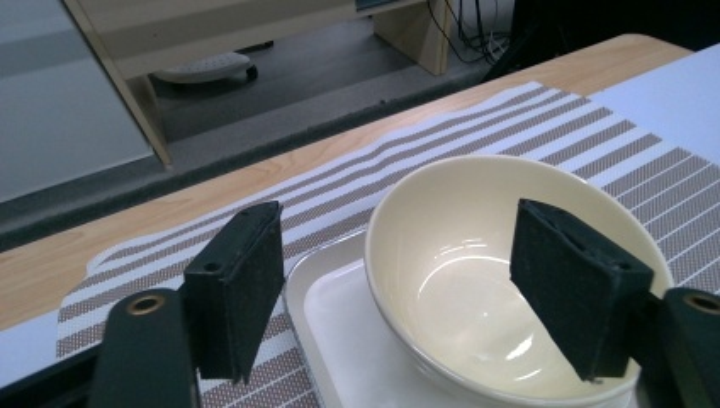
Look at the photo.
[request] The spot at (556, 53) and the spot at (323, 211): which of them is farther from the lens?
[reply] spot at (556, 53)
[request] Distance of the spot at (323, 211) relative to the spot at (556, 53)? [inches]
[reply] 54.4
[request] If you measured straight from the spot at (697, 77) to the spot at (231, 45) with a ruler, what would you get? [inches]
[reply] 45.3
